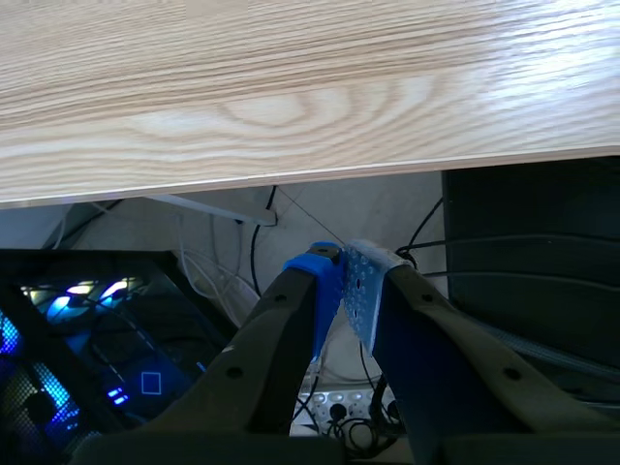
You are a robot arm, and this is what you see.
Operator: Camera-to-lit PC case at [97, 329] range?
Robot: 80.3 cm
Operator: What's the straight distance from the spot at [47, 343] over to the lit PC case at [97, 329]?
Robot: 29.3 cm
Operator: Tell me which of the spot at [254, 172] and the spot at [47, 343] is more distant from the lens.
Robot: The spot at [47, 343]
Operator: Based on this photo, what's the distance between the spot at [254, 172] and the spot at [599, 148]?
Robot: 13.2 cm
